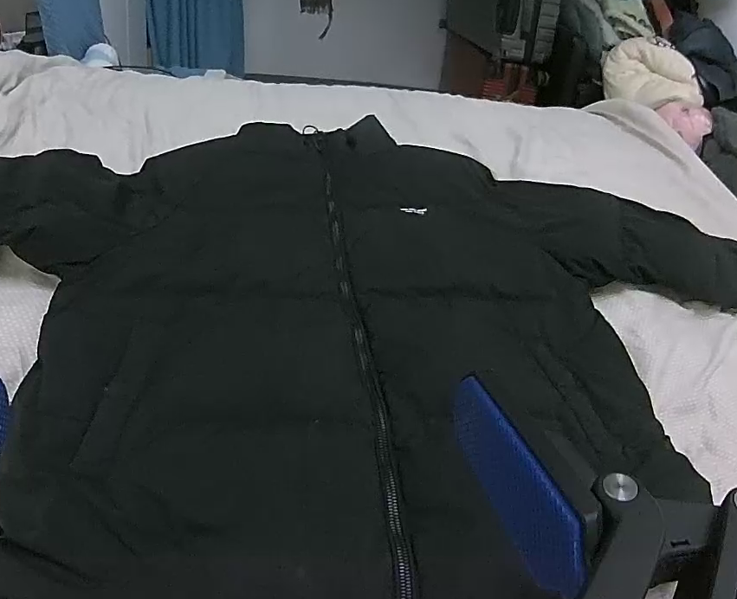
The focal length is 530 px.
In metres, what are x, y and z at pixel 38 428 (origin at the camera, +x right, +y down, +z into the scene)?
(-0.229, 0.102, 0.326)

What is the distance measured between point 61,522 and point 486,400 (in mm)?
300

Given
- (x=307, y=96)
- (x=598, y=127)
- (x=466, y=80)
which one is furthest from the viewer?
(x=466, y=80)

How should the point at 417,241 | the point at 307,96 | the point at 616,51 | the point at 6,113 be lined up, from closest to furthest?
the point at 417,241 < the point at 6,113 < the point at 307,96 < the point at 616,51

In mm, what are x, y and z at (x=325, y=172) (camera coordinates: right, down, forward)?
(-55, -166, 689)

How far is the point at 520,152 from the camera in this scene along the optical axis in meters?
0.932

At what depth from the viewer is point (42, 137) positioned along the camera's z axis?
2.373ft

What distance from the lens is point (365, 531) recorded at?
0.328 metres

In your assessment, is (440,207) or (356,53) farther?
(356,53)

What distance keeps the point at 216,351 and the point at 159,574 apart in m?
0.203

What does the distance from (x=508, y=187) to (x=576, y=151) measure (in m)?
0.359

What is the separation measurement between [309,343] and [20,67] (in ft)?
2.883

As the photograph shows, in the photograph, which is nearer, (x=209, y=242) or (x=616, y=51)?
(x=209, y=242)

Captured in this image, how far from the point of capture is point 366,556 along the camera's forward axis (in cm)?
31.4

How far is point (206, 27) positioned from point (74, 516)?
2266 mm

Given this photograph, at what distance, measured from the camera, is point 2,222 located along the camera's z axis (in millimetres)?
462

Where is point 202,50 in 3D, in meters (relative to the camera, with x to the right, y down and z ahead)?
(-0.709, -1.107, 2.114)

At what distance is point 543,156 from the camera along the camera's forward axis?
0.940 m

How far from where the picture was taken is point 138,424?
0.359 m

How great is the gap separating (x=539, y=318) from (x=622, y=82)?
5.542 feet

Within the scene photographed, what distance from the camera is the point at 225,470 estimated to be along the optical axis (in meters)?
0.347

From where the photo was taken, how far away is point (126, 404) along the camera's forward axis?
1.217ft

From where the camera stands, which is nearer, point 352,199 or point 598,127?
point 352,199
